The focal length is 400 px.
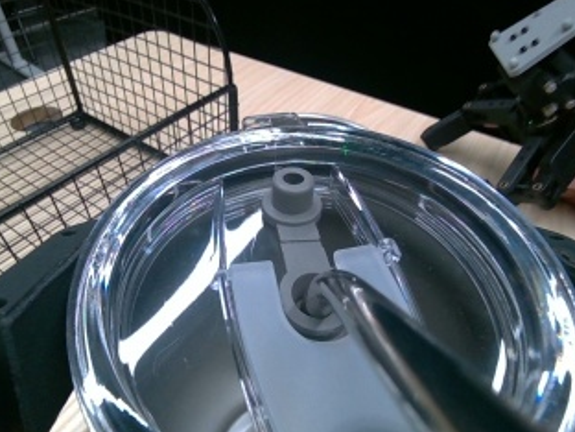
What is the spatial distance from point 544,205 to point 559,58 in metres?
0.097

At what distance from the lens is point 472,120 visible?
14.16 inches

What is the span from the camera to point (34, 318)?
62 millimetres

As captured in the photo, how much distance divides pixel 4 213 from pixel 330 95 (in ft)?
1.224

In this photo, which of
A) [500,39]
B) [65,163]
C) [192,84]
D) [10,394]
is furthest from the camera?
[192,84]

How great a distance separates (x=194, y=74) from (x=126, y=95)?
8.9cm

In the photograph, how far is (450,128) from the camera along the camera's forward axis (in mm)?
374

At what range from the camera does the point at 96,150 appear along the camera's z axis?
1.178ft

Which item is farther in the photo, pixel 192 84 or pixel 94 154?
pixel 192 84

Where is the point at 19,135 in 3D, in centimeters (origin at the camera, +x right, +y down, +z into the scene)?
(-25.8, -7.7, 37.0)

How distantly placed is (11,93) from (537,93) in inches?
19.75

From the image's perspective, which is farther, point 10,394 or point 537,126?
point 537,126

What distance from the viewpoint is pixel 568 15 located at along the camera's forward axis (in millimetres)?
256

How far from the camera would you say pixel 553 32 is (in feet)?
0.852

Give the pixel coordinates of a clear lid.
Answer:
(316, 268)

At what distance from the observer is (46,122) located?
389 millimetres

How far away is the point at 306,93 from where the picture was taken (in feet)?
1.518

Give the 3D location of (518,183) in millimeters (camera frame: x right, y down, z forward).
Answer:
(164, -23, 292)
